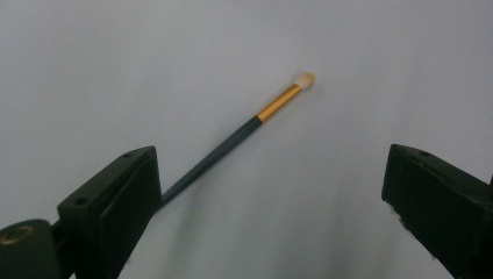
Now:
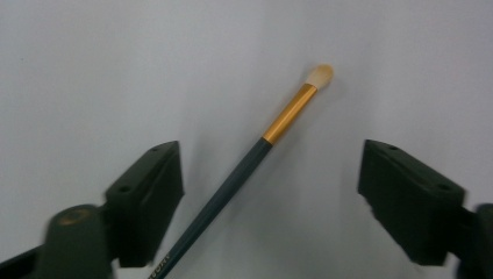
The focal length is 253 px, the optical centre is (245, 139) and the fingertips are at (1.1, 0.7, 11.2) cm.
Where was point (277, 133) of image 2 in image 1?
[267, 113]
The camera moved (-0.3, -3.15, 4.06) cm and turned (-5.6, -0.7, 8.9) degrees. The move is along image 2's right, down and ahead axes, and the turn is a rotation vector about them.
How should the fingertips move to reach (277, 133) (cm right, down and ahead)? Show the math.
Match in image 1: (267, 113)
Lens distortion: small
With the camera's turn undone = (267, 113) rotated by (5.6, 0.7, -8.9) degrees = (264, 84)
Disparity in y = 84 − 133 = -49 px
Pixels from centre = 84 − 139 = -55 px
Depth = (focal length × move down − pixels from centre × move ahead) / disparity = (253 × (-3.15) − (-55) × 4.06) / (-49) = (-796.95 − (-223.3)) / (-49) = -573.65 / (-49) = 11.7 cm
Right of the camera = (x − centre x) × depth / focal length = (277 − 245) × 11.7 / 253 = 1.5 cm
Down from the camera = (y − centre y) × depth / focal length = (133 − 139) × 11.7 / 253 = -0.3 cm
Offset = (right, down, depth) − fingertips = (1.5, -0.3, 11.7) − (1.1, 0.7, 11.2) = (0.4, -1.0, 0.5) cm
Between the fingers? maybe
